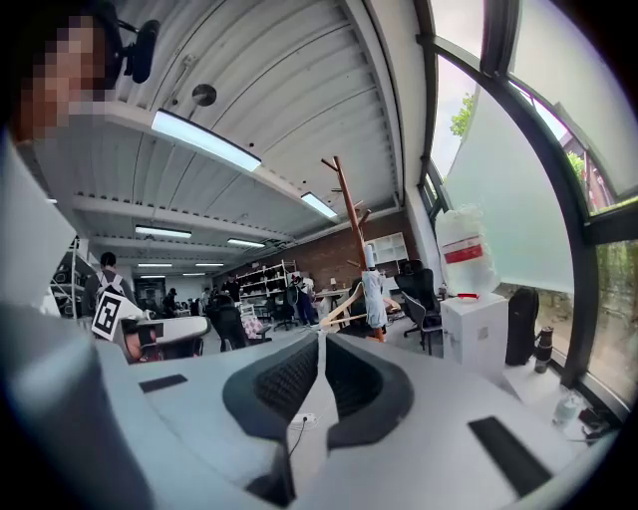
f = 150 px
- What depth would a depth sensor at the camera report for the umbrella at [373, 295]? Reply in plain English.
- I'd say 0.54 m.
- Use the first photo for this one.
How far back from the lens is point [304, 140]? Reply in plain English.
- Approximately 1.68 m.
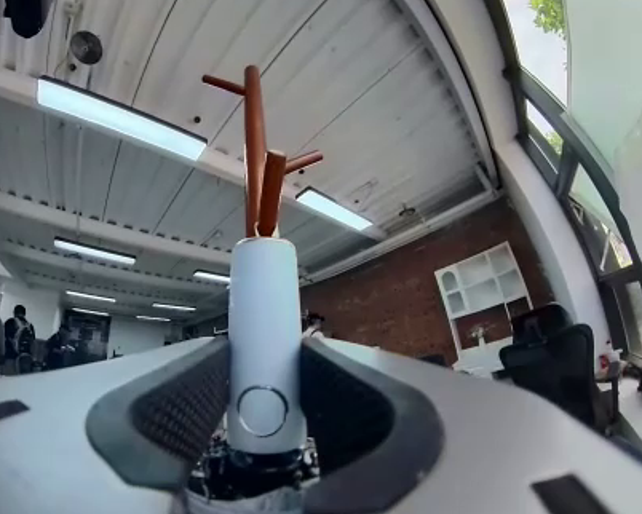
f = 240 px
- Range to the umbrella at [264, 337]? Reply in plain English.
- It's about 0.10 m away.
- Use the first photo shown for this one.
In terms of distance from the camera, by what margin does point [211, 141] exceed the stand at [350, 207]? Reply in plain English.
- The gap is 0.35 m.
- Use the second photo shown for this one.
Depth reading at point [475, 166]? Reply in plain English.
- It's roughly 2.94 m from the lens.
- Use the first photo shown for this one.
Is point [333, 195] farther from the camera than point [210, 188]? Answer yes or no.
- yes
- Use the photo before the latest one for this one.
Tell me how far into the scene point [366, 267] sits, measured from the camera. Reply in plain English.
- It's roughly 0.60 m from the lens.
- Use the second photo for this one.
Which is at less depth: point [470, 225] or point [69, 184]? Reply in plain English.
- Looks like point [69, 184].
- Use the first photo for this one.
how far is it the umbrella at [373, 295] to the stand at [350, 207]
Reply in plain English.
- The distance is about 0.40 m.
